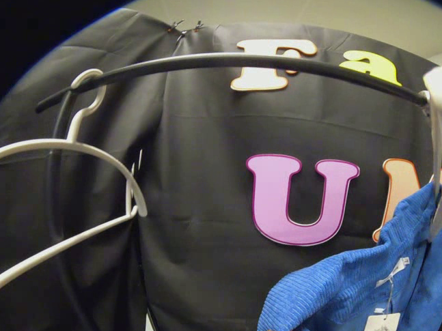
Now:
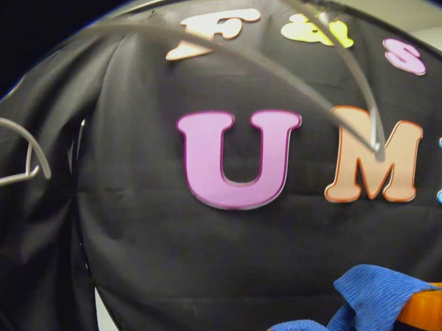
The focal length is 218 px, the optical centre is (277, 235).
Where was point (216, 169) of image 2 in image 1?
[282, 210]
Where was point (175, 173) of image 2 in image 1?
[239, 207]
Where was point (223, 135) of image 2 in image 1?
[291, 179]
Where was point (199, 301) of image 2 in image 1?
[252, 322]
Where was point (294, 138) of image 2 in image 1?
[351, 187]
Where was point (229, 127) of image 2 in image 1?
[297, 172]
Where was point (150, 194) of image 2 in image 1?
[217, 226]
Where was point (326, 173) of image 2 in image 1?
[374, 217]
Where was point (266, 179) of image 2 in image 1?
[325, 222]
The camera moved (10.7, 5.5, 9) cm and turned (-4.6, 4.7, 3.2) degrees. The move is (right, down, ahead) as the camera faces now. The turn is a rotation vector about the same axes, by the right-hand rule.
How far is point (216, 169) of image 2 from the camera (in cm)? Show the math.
Same point in image 1: (282, 210)
Lens distortion: too large to triangulate
Depth by eye ≈ 49.6 cm
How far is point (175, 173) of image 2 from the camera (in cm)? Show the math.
Same point in image 1: (239, 207)
Lens distortion: too large to triangulate
Depth by eye ≈ 48.0 cm
